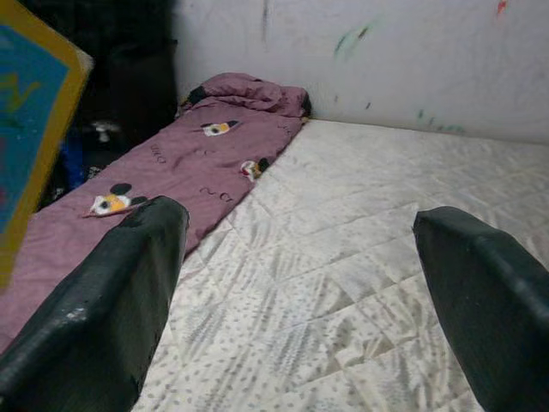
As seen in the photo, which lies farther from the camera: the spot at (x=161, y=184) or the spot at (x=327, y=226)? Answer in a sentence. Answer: When the spot at (x=161, y=184) and the spot at (x=327, y=226) are compared by camera distance, the farther is the spot at (x=161, y=184).
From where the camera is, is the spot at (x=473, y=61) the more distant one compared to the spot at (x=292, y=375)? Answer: yes
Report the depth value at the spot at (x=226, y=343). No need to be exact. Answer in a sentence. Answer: In this image, the depth of the spot at (x=226, y=343) is roughly 53 centimetres.
